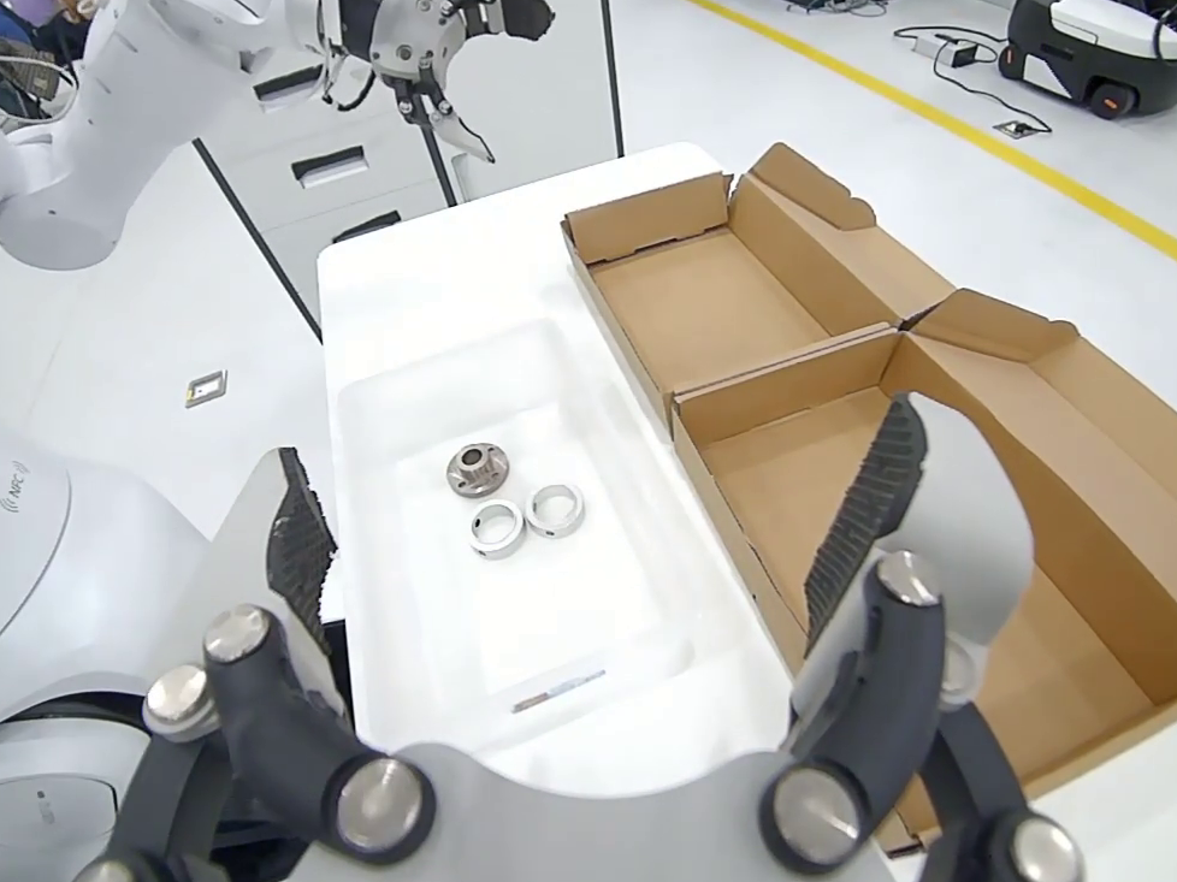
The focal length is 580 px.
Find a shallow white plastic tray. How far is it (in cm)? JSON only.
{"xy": [492, 655], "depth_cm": 42.1}
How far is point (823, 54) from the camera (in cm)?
271.0
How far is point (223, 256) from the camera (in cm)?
214.4
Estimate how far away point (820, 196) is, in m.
0.76
